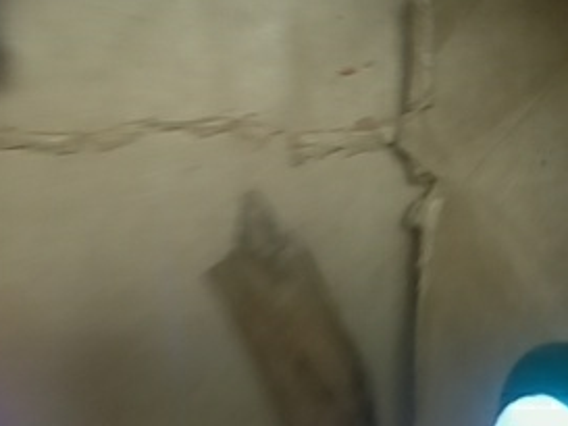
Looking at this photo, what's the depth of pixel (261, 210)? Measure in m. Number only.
0.154
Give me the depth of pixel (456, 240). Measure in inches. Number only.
6.5
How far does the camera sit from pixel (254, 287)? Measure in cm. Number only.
15.5
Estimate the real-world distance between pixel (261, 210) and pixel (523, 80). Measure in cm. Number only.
6.9
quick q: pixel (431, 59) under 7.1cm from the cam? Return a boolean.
False
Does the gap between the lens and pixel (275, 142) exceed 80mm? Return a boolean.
True
